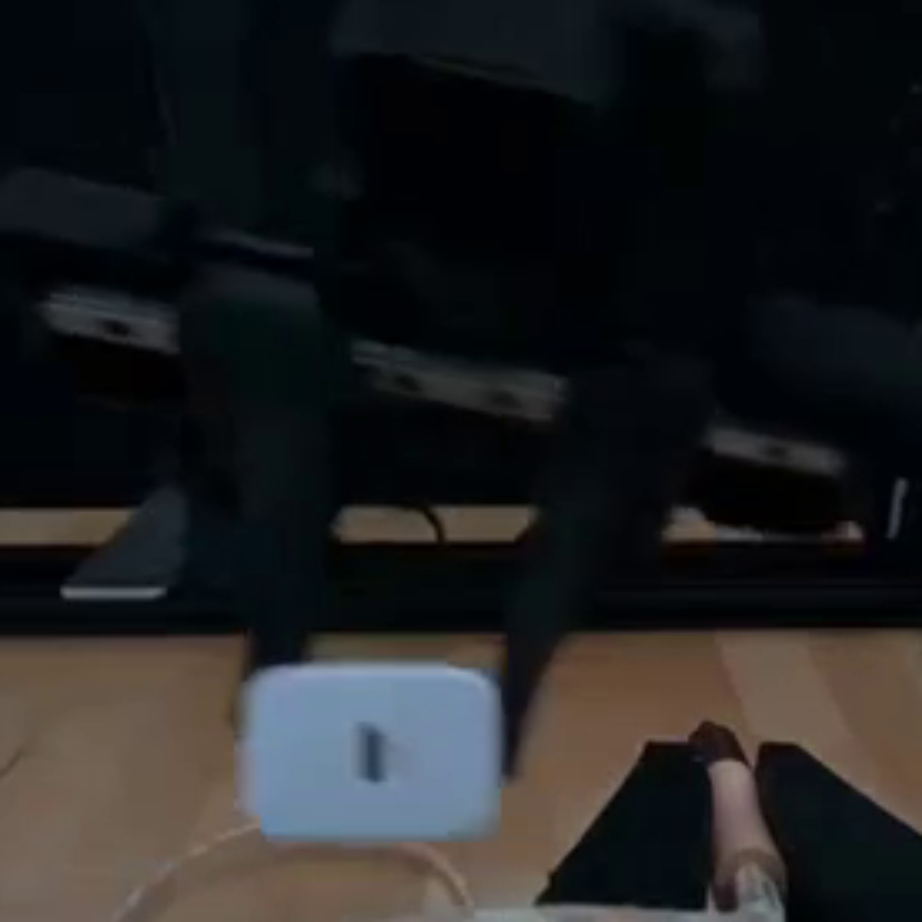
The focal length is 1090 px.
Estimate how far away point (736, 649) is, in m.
0.546
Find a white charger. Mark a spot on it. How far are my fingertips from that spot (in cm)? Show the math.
Where the fingertips would meet: at (716, 787), depth ≈ 11.0 cm
White charger: at (375, 736), depth ≈ 17.9 cm
Ahead = object depth - fingertip depth = 17.9 - 11.0 = 6.9 cm
Right of the fingertips ≈ -5.0 cm
Down from the fingertips ≈ 0.4 cm
Distance = √(ahead² + right² + down²) = √(6.9² + (-5.0)² + 0.4²) = 8.5 cm
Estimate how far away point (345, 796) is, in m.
0.179
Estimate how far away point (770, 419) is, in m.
0.220
